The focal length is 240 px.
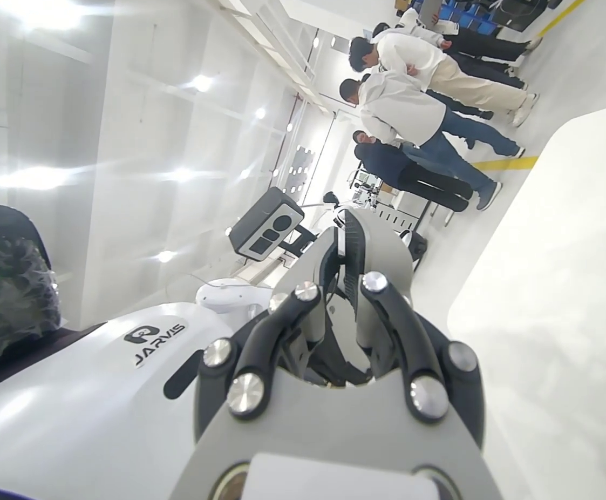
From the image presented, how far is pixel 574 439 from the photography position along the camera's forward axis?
269 mm

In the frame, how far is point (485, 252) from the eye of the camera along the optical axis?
570mm

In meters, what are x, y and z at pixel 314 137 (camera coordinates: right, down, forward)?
(0.430, -3.648, 7.452)

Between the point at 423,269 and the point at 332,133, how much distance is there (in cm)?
596.8

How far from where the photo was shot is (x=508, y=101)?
1.726 meters

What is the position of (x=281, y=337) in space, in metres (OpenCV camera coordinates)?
(-0.006, 0.027, 0.081)

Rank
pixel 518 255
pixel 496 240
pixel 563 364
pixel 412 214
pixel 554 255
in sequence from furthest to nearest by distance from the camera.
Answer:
1. pixel 412 214
2. pixel 496 240
3. pixel 518 255
4. pixel 554 255
5. pixel 563 364

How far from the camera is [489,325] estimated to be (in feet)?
1.549

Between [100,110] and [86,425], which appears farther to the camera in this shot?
[100,110]

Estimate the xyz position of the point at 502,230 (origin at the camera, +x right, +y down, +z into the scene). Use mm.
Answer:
(507, -48, 534)

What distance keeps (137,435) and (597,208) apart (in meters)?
0.702

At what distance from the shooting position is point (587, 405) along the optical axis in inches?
10.43

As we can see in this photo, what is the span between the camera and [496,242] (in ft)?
1.769

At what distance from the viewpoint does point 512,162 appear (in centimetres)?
168.9

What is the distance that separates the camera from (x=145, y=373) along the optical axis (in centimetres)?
33.4

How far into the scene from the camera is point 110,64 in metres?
3.990

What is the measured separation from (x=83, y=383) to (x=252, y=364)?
349 millimetres

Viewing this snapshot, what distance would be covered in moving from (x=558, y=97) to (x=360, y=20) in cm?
393.0

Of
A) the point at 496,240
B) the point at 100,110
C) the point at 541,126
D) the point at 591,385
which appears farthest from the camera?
the point at 100,110

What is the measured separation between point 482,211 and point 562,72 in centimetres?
118.6

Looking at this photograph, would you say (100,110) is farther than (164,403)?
Yes

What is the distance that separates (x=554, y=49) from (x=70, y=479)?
3.358m

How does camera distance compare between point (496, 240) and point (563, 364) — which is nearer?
point (563, 364)
